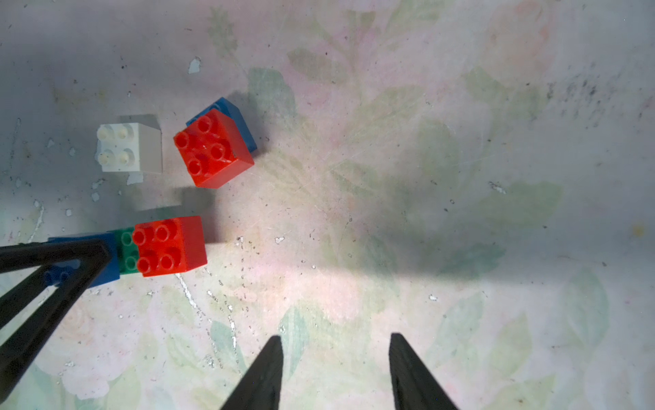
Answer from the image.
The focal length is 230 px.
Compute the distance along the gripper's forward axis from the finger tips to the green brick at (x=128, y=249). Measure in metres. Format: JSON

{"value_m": 0.061}

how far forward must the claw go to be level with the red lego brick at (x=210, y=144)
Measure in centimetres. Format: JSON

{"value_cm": 7.4}

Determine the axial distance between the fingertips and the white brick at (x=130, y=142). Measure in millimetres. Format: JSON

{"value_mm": 105}

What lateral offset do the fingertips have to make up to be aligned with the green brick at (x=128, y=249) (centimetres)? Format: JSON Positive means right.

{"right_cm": -13.3}

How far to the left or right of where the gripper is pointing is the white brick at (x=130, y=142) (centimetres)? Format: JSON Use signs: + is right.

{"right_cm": -14.4}

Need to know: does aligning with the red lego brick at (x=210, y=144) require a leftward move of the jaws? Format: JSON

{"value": true}

